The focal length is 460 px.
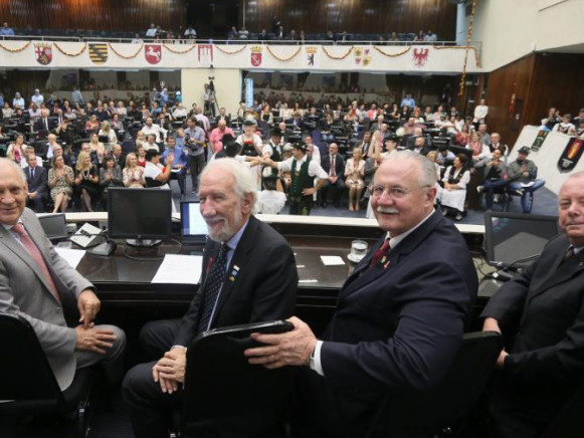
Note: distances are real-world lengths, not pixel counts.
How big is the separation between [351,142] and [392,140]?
281 centimetres

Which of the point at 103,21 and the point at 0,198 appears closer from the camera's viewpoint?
the point at 0,198

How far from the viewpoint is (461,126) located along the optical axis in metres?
13.4

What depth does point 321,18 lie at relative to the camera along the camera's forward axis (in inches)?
818

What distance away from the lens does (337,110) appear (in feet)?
58.7

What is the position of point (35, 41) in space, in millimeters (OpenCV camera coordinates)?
(-8562, -5942, 14327)

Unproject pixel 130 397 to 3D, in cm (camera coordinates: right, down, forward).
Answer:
(-67, 74, 183)

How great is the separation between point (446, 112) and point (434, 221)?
1734 cm

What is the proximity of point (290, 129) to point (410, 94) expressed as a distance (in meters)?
9.41

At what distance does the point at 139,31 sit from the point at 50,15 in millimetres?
3699

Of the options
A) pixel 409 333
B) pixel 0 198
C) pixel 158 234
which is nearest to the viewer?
pixel 409 333

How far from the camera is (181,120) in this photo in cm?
1324

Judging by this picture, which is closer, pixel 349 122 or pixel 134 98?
pixel 349 122

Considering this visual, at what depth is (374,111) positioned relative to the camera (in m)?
16.3

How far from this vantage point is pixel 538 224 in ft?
9.46

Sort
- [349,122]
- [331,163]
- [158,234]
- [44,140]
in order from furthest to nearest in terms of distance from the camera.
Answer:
[349,122]
[44,140]
[331,163]
[158,234]

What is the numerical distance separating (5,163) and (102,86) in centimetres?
1879

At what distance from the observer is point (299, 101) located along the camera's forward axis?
776 inches

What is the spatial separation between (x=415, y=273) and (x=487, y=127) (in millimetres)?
15457

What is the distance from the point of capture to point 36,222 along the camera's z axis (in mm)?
2166

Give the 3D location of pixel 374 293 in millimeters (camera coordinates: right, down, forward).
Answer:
(283, 262, 1643)

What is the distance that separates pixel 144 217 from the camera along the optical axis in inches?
113

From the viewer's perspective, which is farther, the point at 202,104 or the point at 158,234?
the point at 202,104
